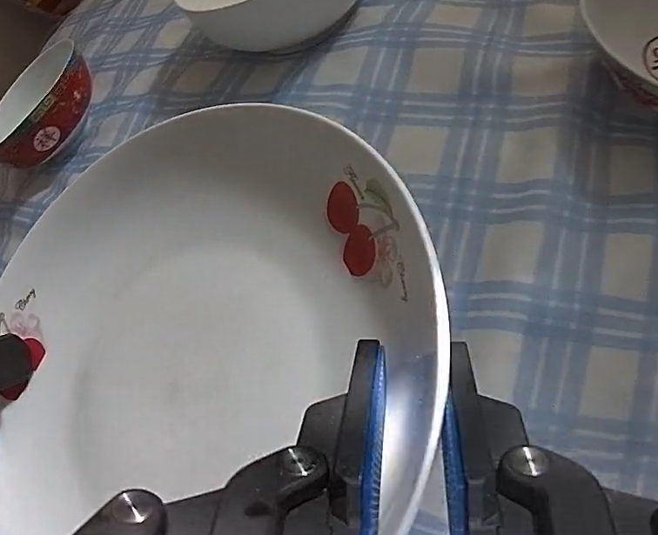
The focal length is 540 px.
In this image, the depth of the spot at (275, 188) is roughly 17 centimetres.
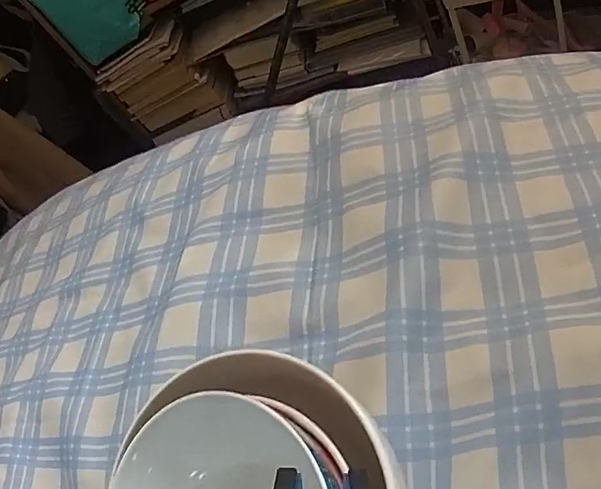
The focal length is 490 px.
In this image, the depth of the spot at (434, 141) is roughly 30 centimetres.
